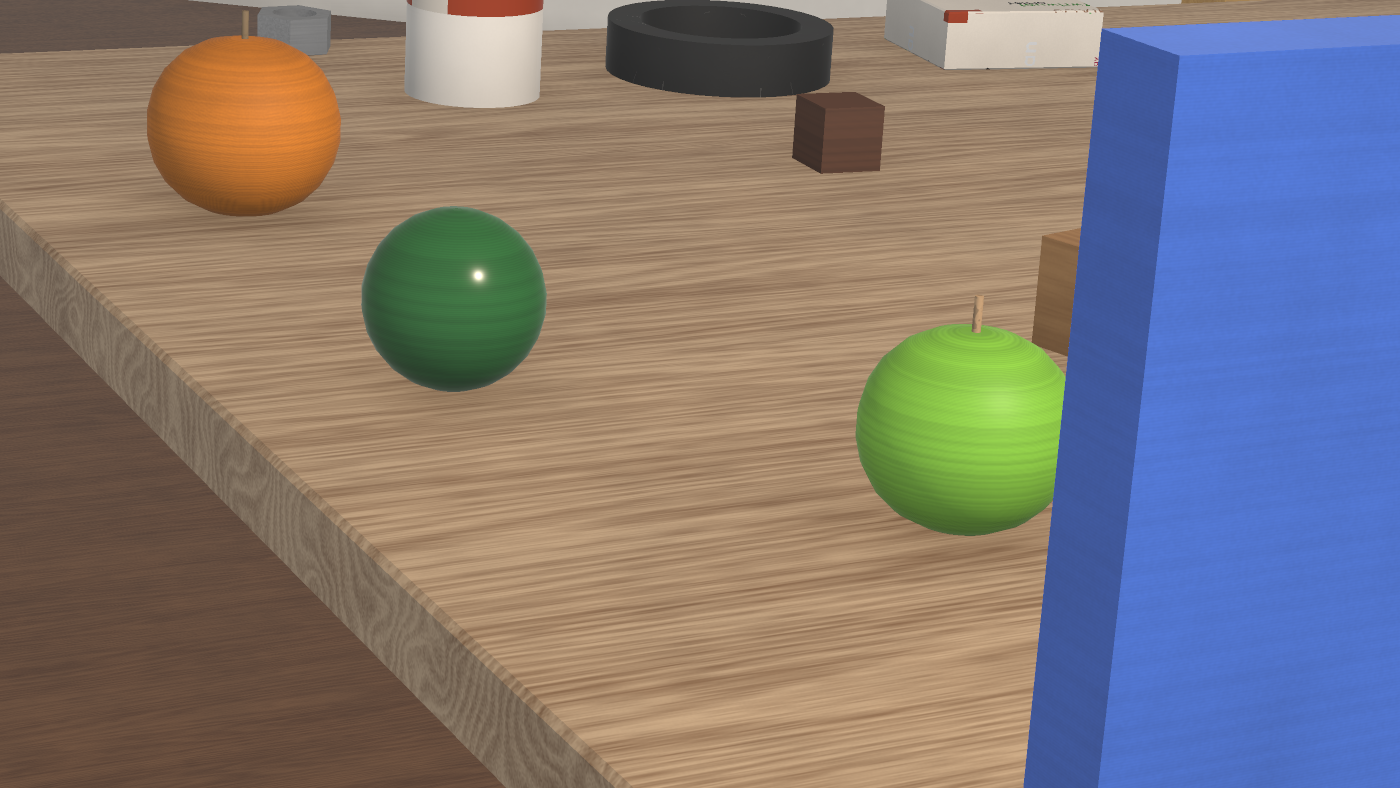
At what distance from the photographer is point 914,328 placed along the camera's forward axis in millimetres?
1006

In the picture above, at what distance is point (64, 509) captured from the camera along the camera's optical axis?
8.448 feet

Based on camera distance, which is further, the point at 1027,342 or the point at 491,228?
the point at 491,228

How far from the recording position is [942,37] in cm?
141.9

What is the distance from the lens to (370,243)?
1067 millimetres

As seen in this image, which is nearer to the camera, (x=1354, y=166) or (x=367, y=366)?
(x=1354, y=166)

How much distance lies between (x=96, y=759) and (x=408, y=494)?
1.353 m

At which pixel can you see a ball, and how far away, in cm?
(453,299), 87.9 cm

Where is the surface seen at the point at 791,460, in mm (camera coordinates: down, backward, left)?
(20, -870, -27)

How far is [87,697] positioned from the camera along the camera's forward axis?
2209mm

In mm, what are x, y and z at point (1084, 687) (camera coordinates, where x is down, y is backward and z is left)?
(47, -474, -62)

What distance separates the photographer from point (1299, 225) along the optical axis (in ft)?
1.499

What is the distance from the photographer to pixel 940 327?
32.12 inches

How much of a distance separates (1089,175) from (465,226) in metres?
0.450

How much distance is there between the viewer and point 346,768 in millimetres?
2121

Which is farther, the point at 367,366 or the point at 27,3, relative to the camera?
the point at 27,3

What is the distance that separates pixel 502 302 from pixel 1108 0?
367.8cm

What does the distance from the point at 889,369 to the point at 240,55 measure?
35.6 centimetres
